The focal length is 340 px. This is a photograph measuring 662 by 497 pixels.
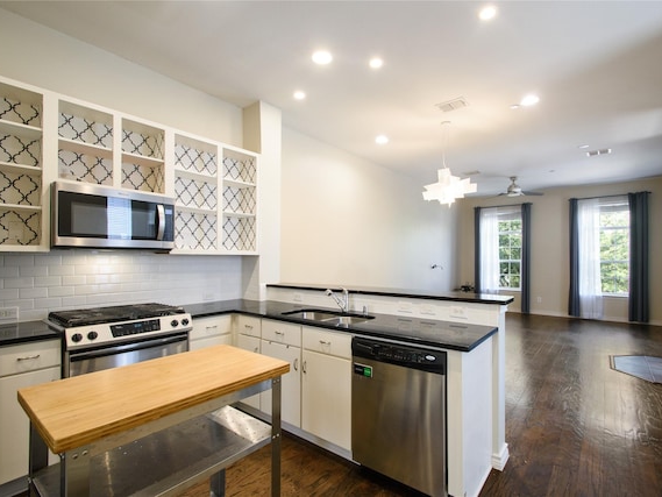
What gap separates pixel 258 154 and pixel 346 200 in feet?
6.34

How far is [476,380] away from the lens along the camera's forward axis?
197 cm

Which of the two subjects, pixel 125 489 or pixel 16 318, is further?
pixel 16 318

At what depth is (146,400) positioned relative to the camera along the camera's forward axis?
1149mm

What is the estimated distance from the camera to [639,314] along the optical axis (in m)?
6.71

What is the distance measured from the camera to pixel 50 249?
2.23 m

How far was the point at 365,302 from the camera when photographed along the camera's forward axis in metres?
2.88

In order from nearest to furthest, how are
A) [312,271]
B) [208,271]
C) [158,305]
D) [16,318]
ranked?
[16,318] < [158,305] < [208,271] < [312,271]

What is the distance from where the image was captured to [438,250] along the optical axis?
26.2ft

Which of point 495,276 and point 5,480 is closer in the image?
point 5,480

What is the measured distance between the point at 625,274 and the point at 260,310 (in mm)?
7900

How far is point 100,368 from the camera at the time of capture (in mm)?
2164

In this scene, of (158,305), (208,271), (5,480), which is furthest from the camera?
(208,271)

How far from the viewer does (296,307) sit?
317cm

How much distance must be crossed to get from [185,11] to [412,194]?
5341 mm

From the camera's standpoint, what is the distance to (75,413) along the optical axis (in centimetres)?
105

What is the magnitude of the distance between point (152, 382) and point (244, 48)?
8.17 feet

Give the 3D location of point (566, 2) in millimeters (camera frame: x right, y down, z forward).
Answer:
(1469, -1532, 2083)

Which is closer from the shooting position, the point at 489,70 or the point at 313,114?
the point at 489,70

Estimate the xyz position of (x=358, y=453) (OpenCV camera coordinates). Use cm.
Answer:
(18, 130, 215)

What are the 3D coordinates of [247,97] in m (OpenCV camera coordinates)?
(-0.86, -1.55, 3.48)

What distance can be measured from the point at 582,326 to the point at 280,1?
7.57 metres

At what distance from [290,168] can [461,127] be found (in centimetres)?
218
